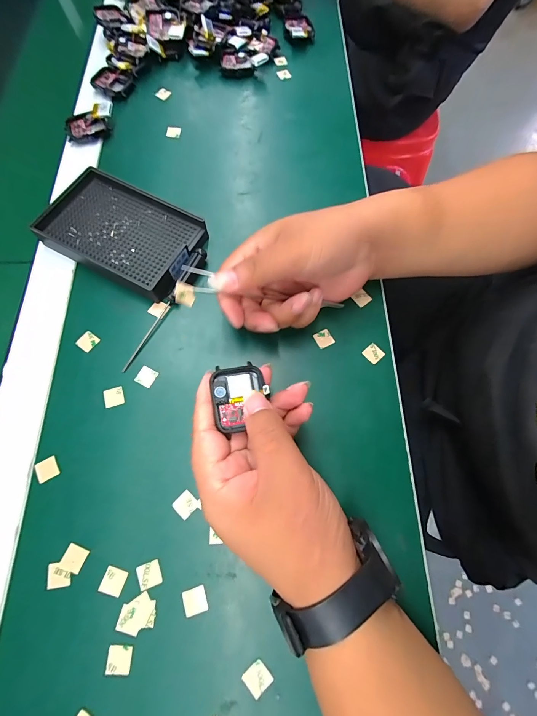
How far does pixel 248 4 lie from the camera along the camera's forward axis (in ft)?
1.337

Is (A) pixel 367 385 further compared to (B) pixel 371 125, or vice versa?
(B) pixel 371 125

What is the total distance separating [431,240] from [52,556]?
37.9cm

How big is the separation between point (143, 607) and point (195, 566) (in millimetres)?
41

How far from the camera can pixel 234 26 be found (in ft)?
1.329

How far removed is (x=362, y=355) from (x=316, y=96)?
1.130 feet

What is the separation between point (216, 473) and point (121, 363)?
0.479 feet

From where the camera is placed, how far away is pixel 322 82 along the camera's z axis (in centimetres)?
39.1

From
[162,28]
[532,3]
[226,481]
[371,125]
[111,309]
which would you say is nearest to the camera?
[226,481]

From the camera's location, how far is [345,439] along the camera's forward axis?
0.253 metres

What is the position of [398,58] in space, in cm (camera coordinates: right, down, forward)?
(27.7, -63.8, 65.1)

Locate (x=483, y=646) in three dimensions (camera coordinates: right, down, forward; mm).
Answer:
(555, 745, 790)

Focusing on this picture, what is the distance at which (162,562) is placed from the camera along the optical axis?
0.728 feet

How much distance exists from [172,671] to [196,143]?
0.486 meters

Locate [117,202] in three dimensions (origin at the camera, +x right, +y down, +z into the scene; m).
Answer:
(-0.152, -0.156, 0.306)

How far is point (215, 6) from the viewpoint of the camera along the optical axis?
393 mm

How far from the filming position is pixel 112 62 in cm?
37.8

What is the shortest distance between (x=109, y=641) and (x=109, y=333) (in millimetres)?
227

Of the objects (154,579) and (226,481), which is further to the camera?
(154,579)

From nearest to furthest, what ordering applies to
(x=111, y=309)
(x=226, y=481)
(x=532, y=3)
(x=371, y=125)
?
(x=226, y=481)
(x=111, y=309)
(x=371, y=125)
(x=532, y=3)

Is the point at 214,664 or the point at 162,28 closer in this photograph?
the point at 214,664

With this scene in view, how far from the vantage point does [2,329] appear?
2.212 m

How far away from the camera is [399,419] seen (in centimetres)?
26.0
